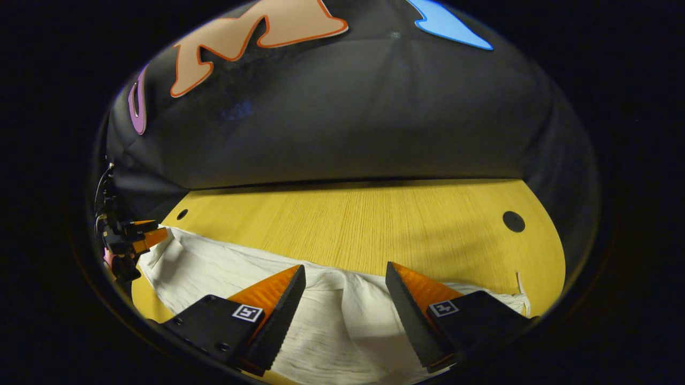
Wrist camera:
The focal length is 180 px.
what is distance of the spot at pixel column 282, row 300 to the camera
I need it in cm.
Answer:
approximately 8.2 centimetres
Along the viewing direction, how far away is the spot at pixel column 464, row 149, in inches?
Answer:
approximately 9.4 inches
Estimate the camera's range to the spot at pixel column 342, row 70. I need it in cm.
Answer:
approximately 17.8 centimetres
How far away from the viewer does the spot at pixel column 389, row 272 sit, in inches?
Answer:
approximately 5.1 inches
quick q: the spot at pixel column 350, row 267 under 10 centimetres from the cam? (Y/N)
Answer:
N
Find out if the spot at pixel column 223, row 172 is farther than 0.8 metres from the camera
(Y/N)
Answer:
N
